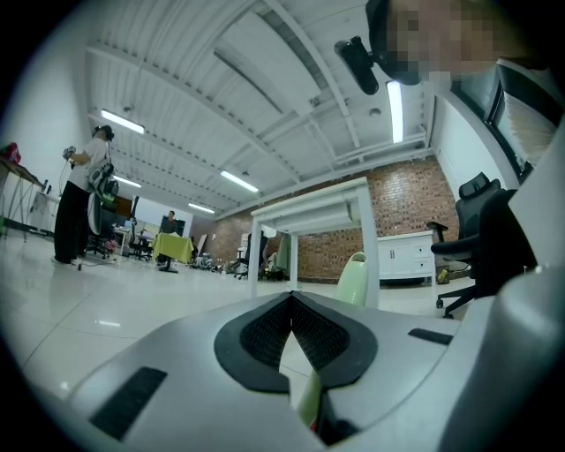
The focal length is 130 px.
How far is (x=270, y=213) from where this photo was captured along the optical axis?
0.896 meters

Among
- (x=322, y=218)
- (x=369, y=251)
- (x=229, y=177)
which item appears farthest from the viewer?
(x=229, y=177)

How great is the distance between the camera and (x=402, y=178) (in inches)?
83.06

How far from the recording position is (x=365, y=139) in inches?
90.77

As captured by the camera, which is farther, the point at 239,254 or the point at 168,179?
the point at 168,179

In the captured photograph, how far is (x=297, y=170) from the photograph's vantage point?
3.522 meters

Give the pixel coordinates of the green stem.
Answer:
(310, 399)

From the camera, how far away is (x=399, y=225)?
6.596 feet

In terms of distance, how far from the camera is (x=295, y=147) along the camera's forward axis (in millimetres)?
2761

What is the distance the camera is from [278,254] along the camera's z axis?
9.060ft

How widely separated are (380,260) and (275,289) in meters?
1.689

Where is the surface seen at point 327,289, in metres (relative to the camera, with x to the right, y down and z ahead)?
(0.664, 1.053, 2.063)

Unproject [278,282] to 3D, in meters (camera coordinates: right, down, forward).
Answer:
(-0.181, 1.185, 2.655)

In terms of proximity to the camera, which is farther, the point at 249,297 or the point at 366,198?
the point at 249,297

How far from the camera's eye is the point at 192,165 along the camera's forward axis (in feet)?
10.435

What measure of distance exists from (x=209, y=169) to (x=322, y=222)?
3.740 meters

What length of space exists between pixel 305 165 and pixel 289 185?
34.37 inches

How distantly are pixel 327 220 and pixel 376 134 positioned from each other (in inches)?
110.54
